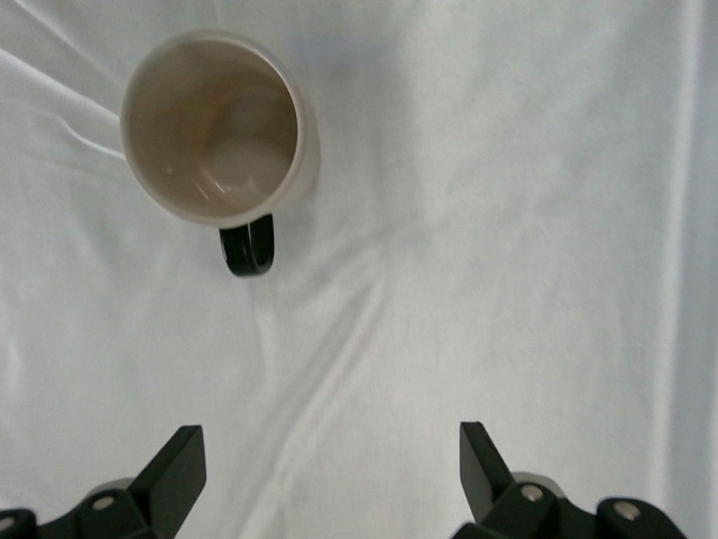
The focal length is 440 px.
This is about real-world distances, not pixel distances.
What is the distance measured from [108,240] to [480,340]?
0.894 feet

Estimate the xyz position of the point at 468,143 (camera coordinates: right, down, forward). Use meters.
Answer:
(0.070, -0.084, 0.285)

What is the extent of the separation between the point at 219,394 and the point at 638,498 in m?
0.319

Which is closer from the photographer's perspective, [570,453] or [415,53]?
[415,53]

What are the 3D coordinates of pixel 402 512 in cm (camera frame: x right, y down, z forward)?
(3.1, 18.3, 32.8)

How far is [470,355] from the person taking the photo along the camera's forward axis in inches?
12.08

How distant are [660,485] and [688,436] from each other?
0.042m

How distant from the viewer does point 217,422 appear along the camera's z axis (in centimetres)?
32.2

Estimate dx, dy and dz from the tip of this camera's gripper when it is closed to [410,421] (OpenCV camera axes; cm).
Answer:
(4.6, 5.0, 15.2)

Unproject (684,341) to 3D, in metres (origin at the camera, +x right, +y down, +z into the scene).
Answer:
(0.224, 0.049, 0.298)

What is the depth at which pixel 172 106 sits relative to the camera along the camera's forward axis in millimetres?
246

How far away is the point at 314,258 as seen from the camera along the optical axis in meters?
0.301

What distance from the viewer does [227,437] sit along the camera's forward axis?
323 mm

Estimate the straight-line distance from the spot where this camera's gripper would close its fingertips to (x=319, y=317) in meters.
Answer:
0.147

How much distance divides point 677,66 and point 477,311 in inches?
7.87

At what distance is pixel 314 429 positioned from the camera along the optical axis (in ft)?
1.050

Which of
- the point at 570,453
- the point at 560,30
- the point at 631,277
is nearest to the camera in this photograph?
the point at 560,30

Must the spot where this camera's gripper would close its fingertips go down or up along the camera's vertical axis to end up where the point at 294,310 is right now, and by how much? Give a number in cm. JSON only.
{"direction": "up", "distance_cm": 3.2}

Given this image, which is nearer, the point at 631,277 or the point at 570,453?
the point at 631,277

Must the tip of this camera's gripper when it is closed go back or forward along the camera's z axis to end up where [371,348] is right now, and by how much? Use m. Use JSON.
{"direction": "forward", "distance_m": 0.145}

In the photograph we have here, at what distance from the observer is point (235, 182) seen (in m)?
0.290

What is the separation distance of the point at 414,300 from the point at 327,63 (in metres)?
0.167

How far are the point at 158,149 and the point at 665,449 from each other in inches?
15.55

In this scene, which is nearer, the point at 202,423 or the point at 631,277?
the point at 631,277

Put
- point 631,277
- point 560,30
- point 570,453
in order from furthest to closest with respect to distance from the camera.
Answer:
point 570,453, point 631,277, point 560,30

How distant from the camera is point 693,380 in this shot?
30.2cm

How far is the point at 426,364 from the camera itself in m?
0.309
